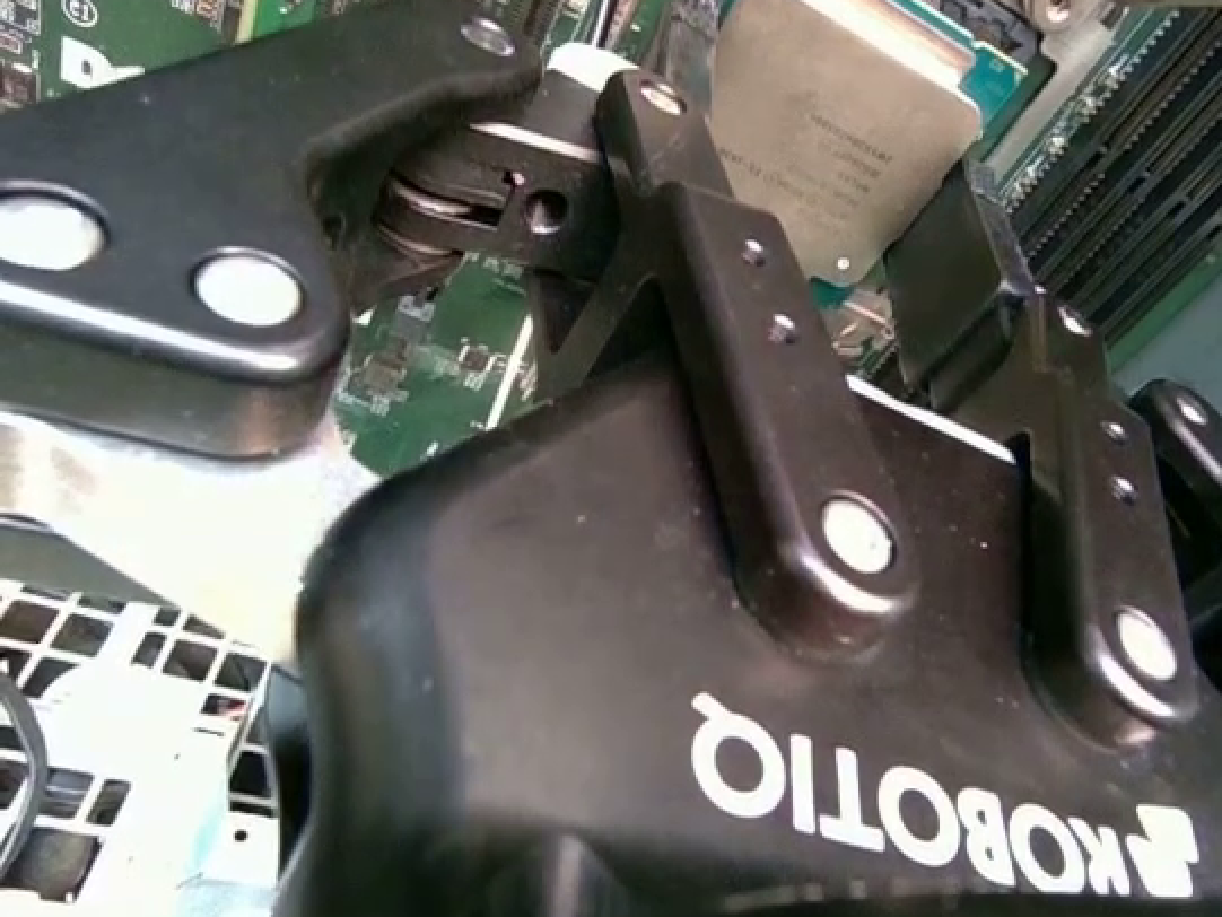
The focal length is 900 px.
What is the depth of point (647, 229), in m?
0.09
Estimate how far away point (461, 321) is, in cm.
18.2
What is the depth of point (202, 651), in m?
0.24
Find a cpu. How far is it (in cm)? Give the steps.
Position in the image: (848, 111)
Endpoints: (721, 36), (938, 187)
Span in the image = sqrt((938 - 721)**2 + (187 - 36)**2) = 264 px
True span ~ 4.0 cm
Depth = focal length * true span / span in the image = 900 * 4.0 / 264 = 13.6 cm
